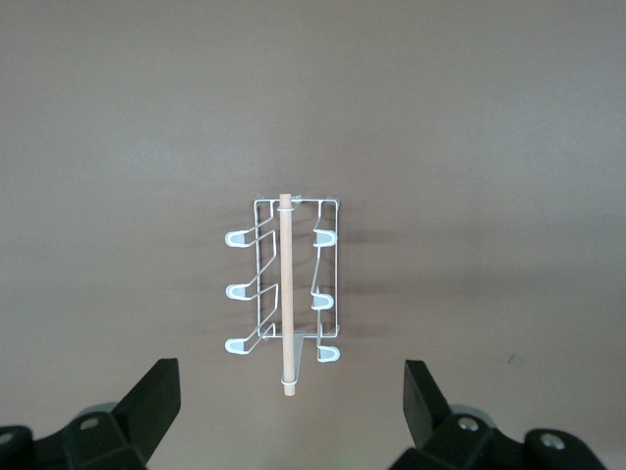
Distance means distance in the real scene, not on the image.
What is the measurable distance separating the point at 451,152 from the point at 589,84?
0.227 m

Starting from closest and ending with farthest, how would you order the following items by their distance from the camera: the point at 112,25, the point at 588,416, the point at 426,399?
the point at 426,399, the point at 112,25, the point at 588,416

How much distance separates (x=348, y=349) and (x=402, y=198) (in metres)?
0.269

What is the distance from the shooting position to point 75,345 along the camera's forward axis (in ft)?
2.168

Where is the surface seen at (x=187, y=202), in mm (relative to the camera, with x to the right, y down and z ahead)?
(-204, -53, 620)

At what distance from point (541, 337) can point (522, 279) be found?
10.8 centimetres

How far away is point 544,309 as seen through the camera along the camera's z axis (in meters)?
0.622

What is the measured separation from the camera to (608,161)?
587 mm

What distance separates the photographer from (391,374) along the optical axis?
647 mm

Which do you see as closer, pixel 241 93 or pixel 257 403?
pixel 241 93

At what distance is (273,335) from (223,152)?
311 mm

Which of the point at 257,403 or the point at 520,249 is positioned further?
the point at 257,403

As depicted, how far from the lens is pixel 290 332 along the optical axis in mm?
459

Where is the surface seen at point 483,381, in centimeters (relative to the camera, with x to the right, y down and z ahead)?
(29.2, 25.0, 64.2)

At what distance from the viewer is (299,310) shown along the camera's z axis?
2.089 feet

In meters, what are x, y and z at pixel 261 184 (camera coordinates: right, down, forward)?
(-0.082, -0.081, 0.611)

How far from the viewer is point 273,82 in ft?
1.935

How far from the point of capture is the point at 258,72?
0.589 m

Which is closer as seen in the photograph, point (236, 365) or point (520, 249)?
point (520, 249)

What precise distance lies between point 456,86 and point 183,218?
18.83 inches

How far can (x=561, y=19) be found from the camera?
562 mm

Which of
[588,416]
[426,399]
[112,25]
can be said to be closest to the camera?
[426,399]

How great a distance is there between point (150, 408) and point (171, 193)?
0.540 metres
